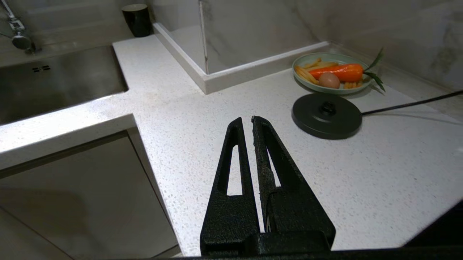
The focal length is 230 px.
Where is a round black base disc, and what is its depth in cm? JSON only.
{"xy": [327, 116], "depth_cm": 46.5}
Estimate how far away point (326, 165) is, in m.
0.39
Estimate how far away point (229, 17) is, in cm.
49.5
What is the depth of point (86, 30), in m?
0.85
